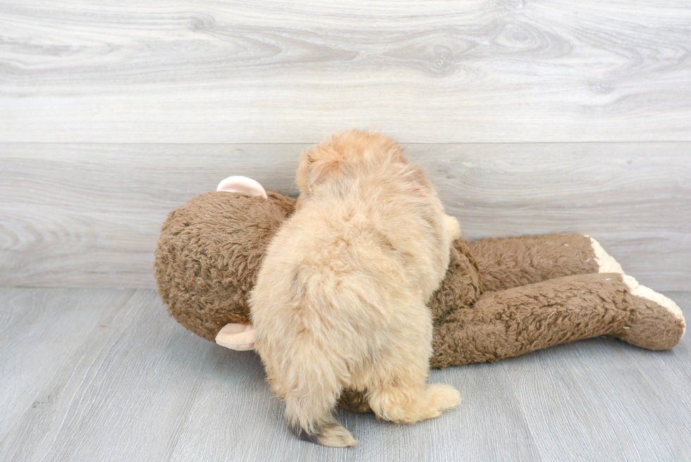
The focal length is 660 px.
<question>Edge to edge, how wide is the brown plush toy near x=464, y=304 (mm)?</question>
<answer>~176 mm</answer>
<question>how long is the brown plush toy near x=464, y=304 actually, not in the image
Measure in mm.</question>
<answer>~490 mm</answer>
